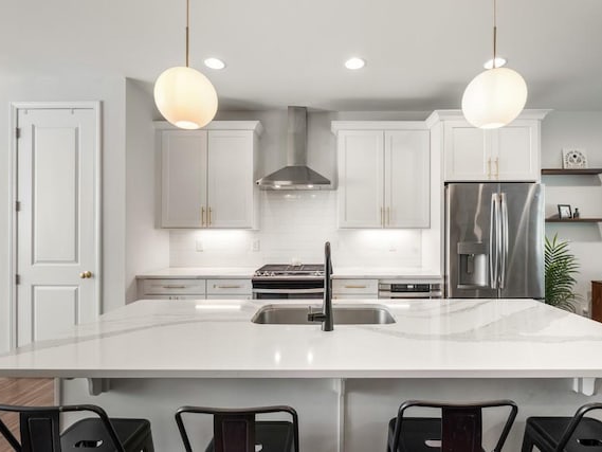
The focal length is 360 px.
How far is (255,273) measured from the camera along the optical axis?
3302 millimetres

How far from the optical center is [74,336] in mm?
1507

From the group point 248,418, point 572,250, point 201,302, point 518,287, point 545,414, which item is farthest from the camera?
point 572,250

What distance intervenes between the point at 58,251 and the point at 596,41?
14.4 feet

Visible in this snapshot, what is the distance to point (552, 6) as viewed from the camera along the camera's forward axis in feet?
6.62

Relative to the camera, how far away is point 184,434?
3.37 ft

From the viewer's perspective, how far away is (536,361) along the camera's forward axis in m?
1.16

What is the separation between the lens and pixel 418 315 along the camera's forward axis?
5.90ft

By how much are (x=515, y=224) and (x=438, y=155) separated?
0.92 metres

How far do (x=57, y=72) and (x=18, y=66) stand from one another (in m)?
0.26

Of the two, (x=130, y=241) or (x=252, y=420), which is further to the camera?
(x=130, y=241)

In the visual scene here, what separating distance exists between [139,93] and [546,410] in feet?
12.2

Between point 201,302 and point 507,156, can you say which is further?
point 507,156

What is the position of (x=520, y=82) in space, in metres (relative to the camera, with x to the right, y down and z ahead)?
(0.96, -0.63, 1.53)

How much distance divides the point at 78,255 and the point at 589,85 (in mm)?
4685

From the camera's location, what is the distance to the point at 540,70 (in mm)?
2796

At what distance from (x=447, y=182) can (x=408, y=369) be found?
2.54 metres

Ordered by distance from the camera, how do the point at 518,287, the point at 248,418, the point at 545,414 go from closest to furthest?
1. the point at 248,418
2. the point at 545,414
3. the point at 518,287

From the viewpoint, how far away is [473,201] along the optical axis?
310 centimetres

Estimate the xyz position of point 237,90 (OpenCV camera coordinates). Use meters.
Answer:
(-0.59, -1.26, 3.35)

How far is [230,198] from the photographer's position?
3.63 metres

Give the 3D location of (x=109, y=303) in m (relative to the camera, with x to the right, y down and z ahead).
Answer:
(-1.63, 0.66, 3.11)

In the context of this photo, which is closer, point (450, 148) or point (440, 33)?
point (440, 33)
